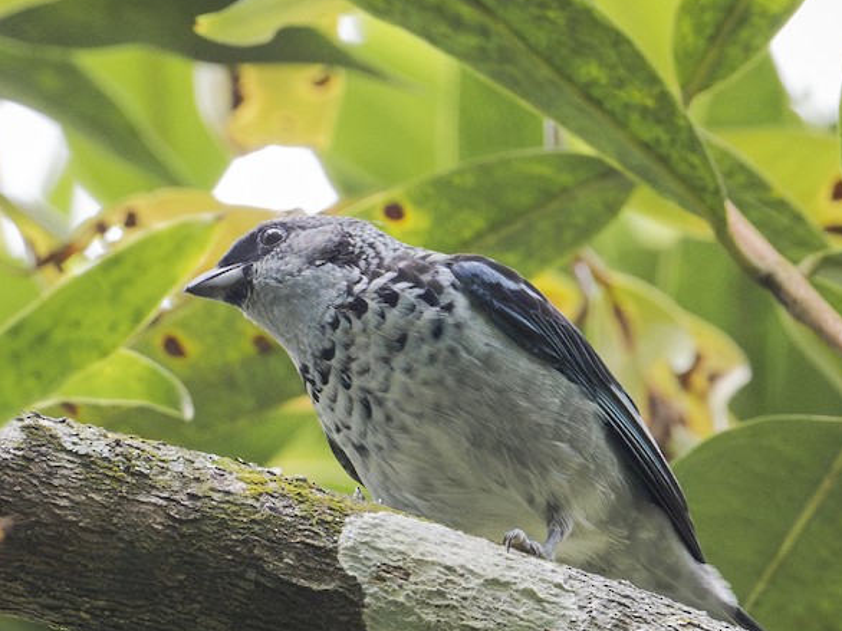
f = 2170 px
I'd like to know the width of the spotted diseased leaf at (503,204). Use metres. approximately 0.02 m
